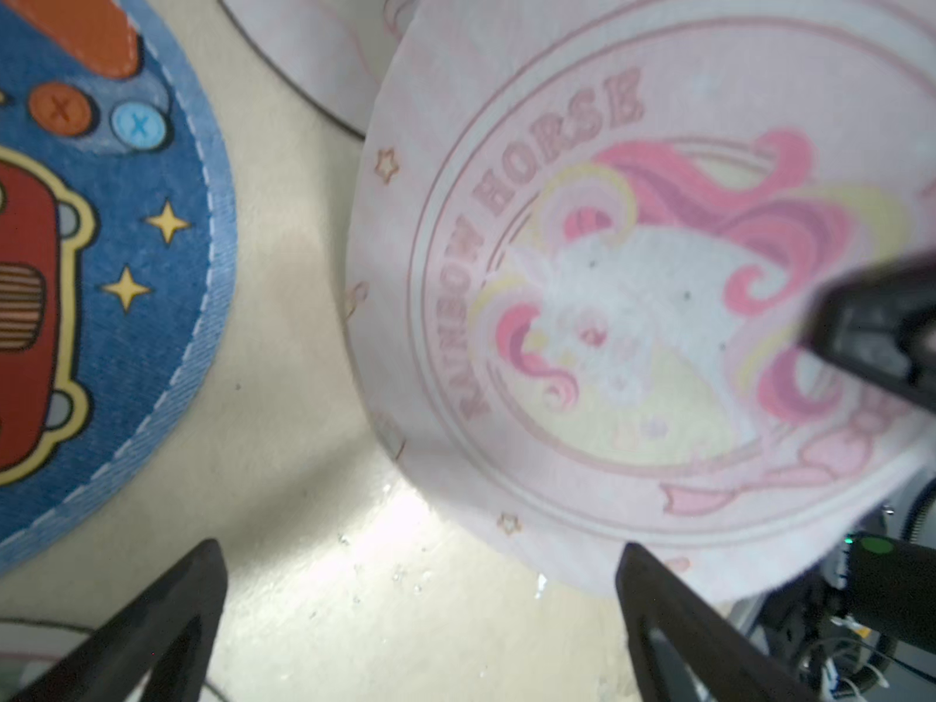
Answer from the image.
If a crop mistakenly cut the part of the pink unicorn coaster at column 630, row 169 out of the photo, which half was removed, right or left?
right
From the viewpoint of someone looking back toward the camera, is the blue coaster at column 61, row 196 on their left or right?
right
